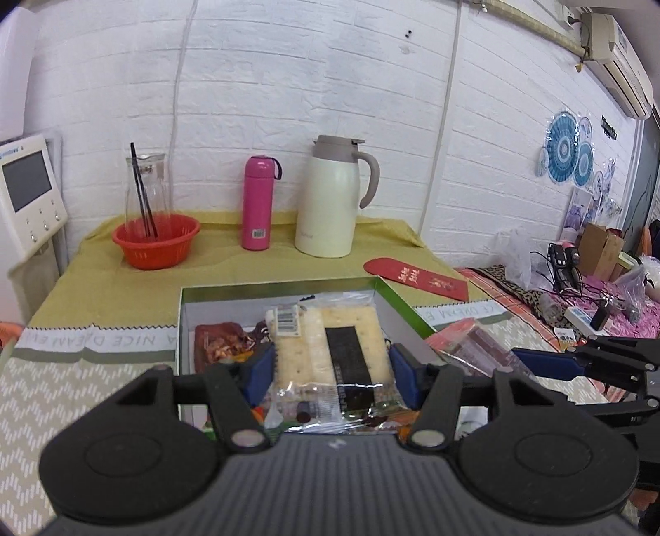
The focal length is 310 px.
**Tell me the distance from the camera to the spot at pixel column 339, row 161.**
23.2 inches

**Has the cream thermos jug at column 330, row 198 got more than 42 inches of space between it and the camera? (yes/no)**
No

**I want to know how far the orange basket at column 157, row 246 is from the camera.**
17.9 inches

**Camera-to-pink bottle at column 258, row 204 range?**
23.8 inches

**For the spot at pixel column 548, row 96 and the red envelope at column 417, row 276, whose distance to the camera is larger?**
The spot at pixel column 548, row 96

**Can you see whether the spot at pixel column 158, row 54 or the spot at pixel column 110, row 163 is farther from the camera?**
The spot at pixel column 110, row 163

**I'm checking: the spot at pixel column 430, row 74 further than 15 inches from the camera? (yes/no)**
Yes

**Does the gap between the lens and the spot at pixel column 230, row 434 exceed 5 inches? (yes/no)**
No

